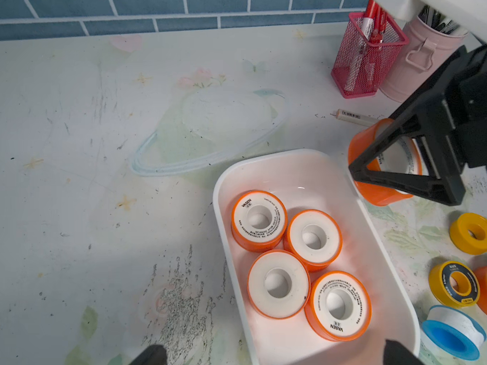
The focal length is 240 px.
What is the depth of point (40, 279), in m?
0.27
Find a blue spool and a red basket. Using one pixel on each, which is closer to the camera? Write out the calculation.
Blue spool: pixel (446, 336), depth ~ 27.2 cm
Red basket: pixel (364, 61), depth ~ 40.2 cm
Comparison: 27.2 < 40.2
Closer to the camera: blue spool
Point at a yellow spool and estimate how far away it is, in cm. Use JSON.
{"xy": [474, 236], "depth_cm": 35.4}
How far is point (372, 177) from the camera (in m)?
0.22
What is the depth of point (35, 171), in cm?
31.9
